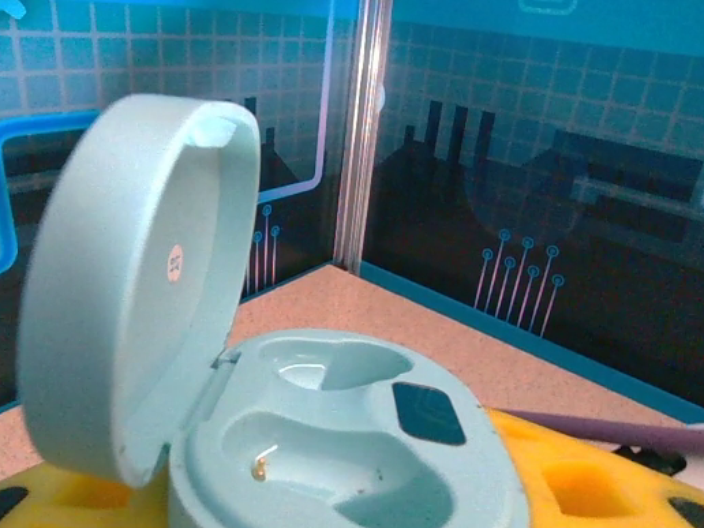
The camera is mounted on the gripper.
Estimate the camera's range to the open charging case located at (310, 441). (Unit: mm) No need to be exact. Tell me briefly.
Around 65 millimetres.
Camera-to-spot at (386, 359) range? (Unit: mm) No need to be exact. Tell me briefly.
It's about 89 millimetres away.
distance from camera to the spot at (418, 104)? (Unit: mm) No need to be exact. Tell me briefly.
About 816 millimetres.
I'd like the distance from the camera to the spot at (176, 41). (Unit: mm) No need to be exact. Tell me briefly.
The camera is 585 millimetres from the spot at (176, 41).
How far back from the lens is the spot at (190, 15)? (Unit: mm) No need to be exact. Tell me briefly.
587 millimetres from the camera.
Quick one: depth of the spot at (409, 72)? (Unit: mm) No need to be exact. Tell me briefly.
Somewhere near 808 millimetres.
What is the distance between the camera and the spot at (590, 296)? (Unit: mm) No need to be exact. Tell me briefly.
I'd say 742 millimetres.
